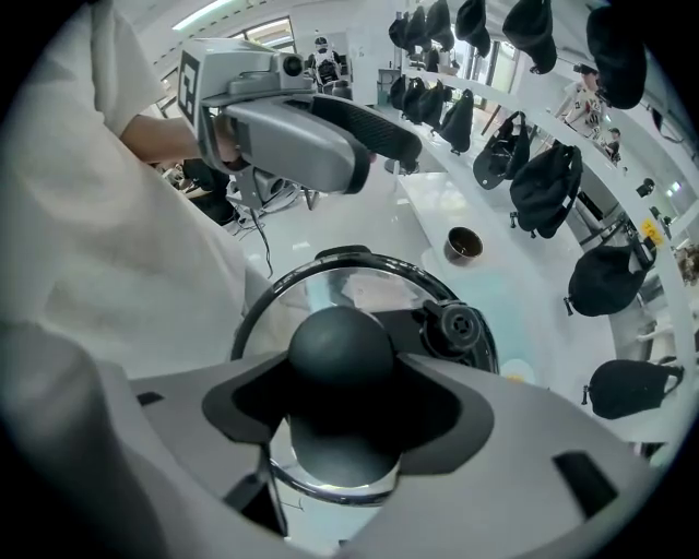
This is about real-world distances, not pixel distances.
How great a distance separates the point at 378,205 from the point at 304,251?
0.780m

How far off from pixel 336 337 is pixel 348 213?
1442 mm

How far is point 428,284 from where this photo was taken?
14.7cm

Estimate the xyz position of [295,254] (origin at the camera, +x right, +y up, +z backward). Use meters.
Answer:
(-0.418, 0.164, -1.281)

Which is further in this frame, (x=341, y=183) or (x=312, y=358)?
(x=312, y=358)

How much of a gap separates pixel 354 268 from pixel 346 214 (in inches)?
53.53

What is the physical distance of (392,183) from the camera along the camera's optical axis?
1531 mm

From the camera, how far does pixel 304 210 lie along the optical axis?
1486mm

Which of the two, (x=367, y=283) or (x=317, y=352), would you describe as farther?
(x=367, y=283)

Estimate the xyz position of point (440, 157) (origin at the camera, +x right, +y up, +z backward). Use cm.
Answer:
(46.5, 58.7, -65.4)

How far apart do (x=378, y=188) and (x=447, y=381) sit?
1748 millimetres

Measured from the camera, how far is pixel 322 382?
0.284 ft

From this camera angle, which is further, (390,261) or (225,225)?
(225,225)

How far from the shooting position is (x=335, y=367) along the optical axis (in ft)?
0.289

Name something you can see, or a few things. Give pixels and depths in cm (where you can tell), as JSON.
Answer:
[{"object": "small black valve", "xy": [455, 325]}, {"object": "round black knob", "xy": [334, 332], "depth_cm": 9.6}, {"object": "glass lid", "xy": [366, 282]}]

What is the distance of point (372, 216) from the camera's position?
1.371m

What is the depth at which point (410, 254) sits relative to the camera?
1177mm

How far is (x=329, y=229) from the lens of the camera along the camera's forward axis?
53.27 inches
